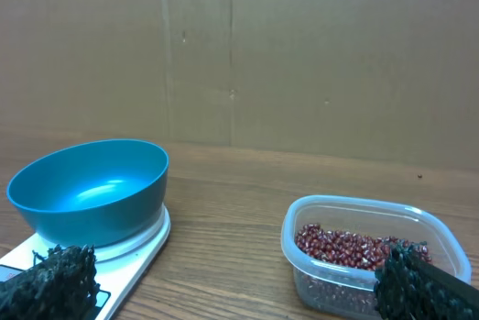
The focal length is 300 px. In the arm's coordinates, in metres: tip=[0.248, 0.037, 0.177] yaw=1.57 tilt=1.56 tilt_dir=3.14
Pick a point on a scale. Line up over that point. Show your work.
Scale: at (126, 257)
Where the gripper would land: below the image
Offset right in the image ≈ -0.123 m
Offset up in the image ≈ 0.171 m
Image right, in the arm's axes = (cos(yaw), sin(yaw)) = (cos(1.57), sin(1.57)) = (0.001, 1.000)
Image up, in the arm's axes = (-sin(yaw), cos(yaw)) = (-1.000, 0.001)
Move = offset right × image right + offset up × image up = -0.123 × (0.001, 1.000) + 0.171 × (-1.000, 0.001) = (-0.171, -0.123) m
Goal = tip + move = (0.248, 0.037) + (-0.171, -0.123) = (0.077, -0.086) m
Distance to move = √((-0.171)² + (-0.123)²) = 0.211 m
Lined up to begin with (within 0.02 m)? 0.211 ≥ 0.02, so no
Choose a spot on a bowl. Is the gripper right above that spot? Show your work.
Bowl: at (85, 194)
Where the gripper would land: below the image
Offset right in the image ≈ -0.206 m
Offset up in the image ≈ 0.261 m
Image right, in the arm's axes = (cos(yaw), sin(yaw)) = (cos(1.57), sin(1.57)) = (0.001, 1.000)
Image up, in the arm's axes = (-sin(yaw), cos(yaw)) = (-1.000, 0.001)
Move = offset right × image right + offset up × image up = -0.206 × (0.001, 1.000) + 0.261 × (-1.000, 0.001) = (-0.261, -0.206) m
Goal = tip + move = (0.248, 0.037) + (-0.261, -0.206) = (-0.013, -0.169) m
Distance to move = √((-0.261)² + (-0.206)²) = 0.333 m
Lined up (within 0.02 m)? 0.333 ≥ 0.02, so no
